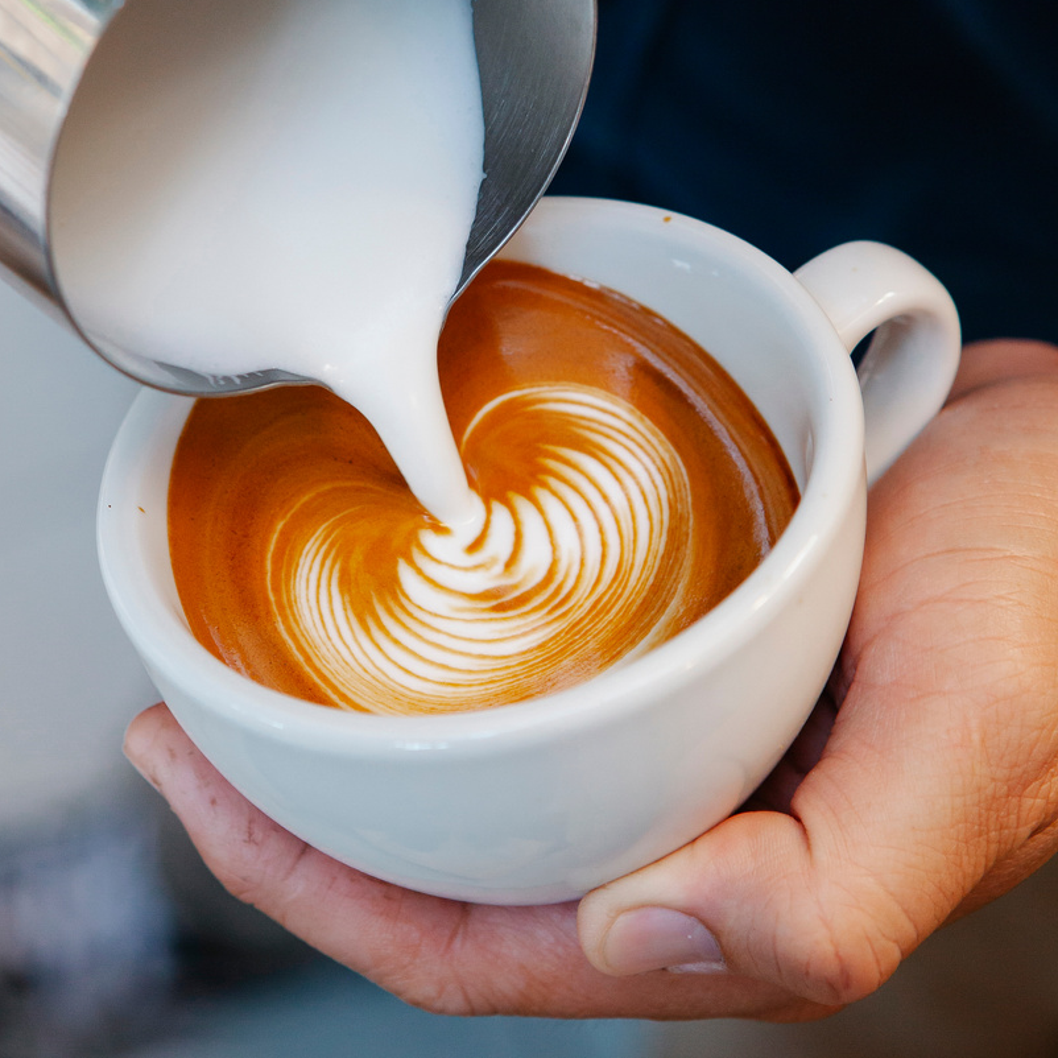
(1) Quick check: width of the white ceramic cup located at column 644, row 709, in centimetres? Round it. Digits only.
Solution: 10
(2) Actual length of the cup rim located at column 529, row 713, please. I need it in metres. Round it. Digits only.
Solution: 0.10
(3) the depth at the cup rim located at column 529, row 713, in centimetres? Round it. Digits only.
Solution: 23
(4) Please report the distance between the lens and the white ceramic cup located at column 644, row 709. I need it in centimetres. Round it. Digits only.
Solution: 23
